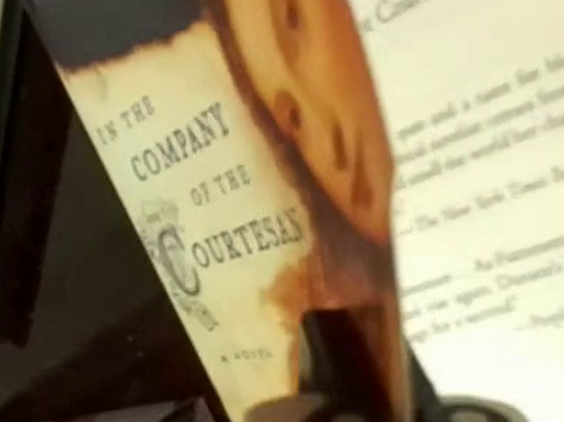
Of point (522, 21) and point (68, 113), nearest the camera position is point (522, 21).
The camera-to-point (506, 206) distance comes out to 22.0 centimeters.
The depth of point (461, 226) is 22.6 centimeters.
